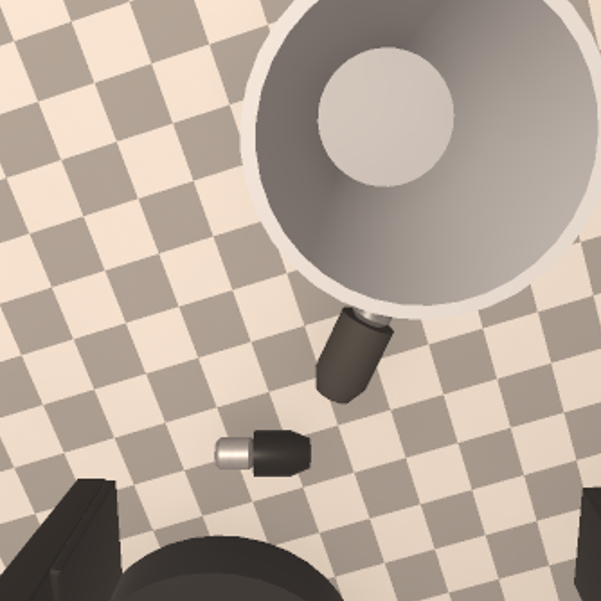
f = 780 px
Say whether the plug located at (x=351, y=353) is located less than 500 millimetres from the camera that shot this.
Yes

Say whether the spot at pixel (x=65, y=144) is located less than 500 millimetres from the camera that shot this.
Yes

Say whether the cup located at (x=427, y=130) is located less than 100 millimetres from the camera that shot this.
No

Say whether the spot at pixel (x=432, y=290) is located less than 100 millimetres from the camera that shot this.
No

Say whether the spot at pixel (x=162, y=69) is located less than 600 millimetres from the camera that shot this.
Yes

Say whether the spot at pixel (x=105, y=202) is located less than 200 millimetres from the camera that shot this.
No

